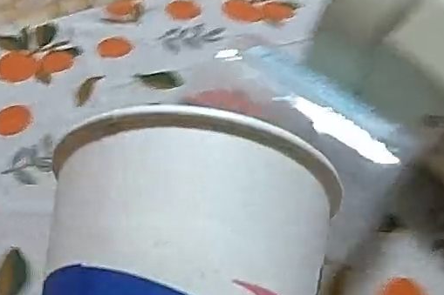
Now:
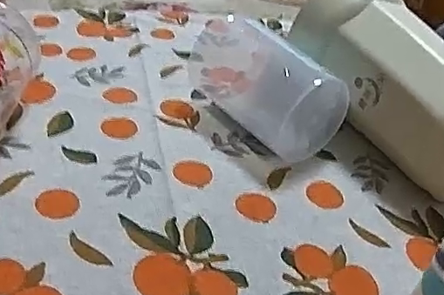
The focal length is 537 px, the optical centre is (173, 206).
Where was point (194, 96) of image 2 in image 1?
hidden
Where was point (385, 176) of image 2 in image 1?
out of view
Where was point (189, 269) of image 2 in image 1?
out of view
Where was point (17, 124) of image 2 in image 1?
out of view
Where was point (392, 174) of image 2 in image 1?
out of view
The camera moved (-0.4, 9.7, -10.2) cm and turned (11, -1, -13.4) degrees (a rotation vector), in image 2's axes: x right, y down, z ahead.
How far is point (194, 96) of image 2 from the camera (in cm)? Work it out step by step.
Same point in image 1: hidden, so can't triangulate
Estimated depth ≈ 33.4 cm
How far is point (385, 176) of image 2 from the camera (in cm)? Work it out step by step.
Same point in image 1: out of view, so can't triangulate
Estimated depth ≈ 29.6 cm
